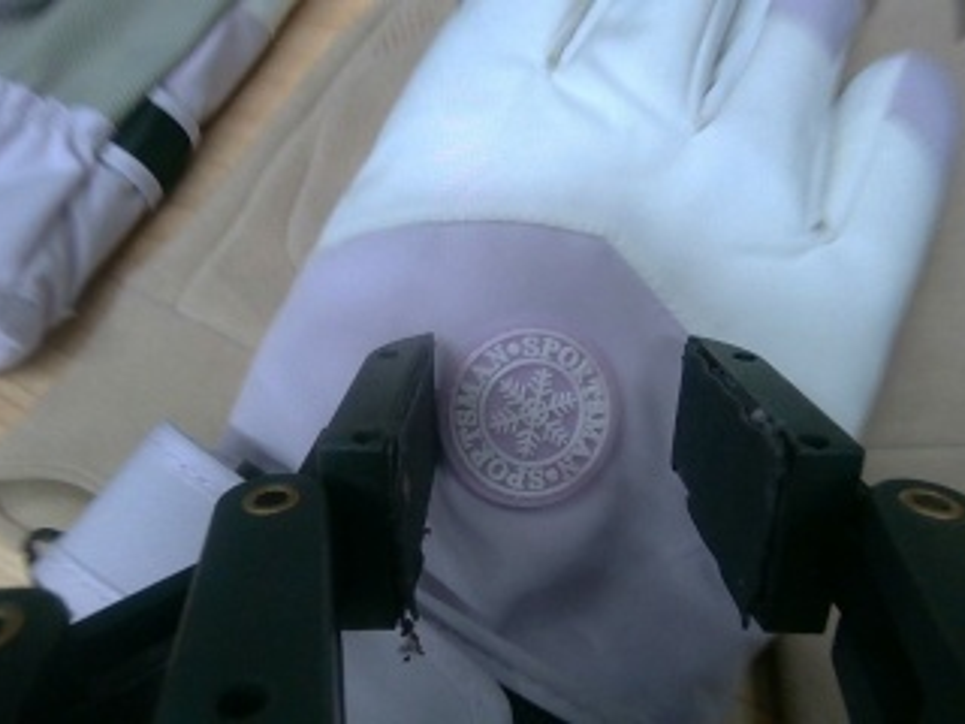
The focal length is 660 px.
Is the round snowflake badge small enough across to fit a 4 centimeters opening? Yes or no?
Yes.
